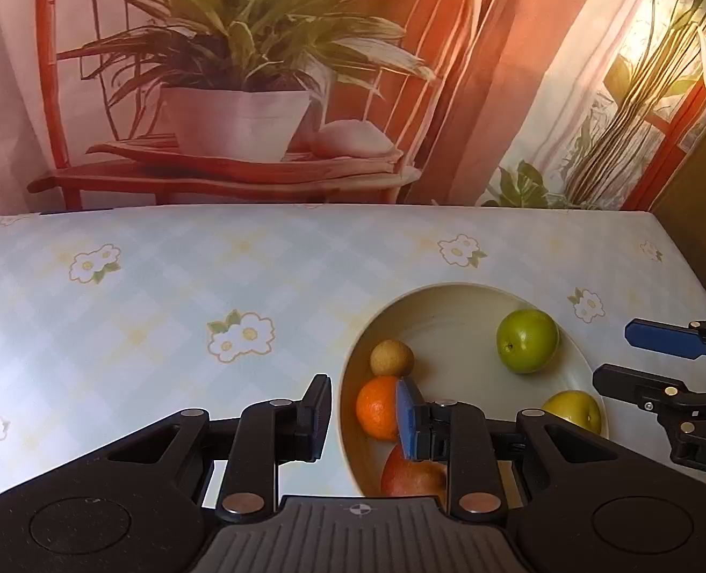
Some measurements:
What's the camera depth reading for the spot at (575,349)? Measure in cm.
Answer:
approx. 26.5 cm
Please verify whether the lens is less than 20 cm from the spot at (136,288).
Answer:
no
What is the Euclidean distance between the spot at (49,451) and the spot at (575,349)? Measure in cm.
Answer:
approx. 36.7 cm
